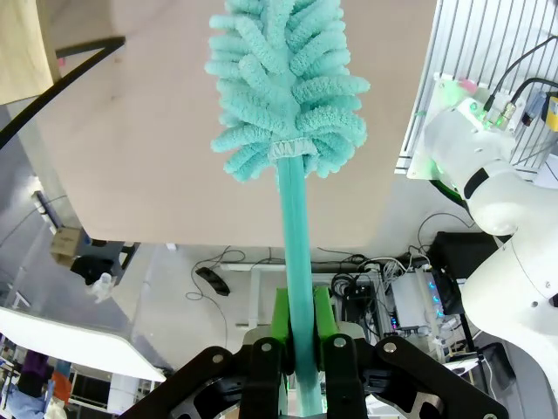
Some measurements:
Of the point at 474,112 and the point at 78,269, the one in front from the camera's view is the point at 474,112.
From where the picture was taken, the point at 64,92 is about 0.371 m away.
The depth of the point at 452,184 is 0.585 m.
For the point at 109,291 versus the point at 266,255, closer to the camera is the point at 109,291.
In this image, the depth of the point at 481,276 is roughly 0.384 m.
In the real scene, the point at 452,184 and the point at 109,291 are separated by 1.699 m, point to point.
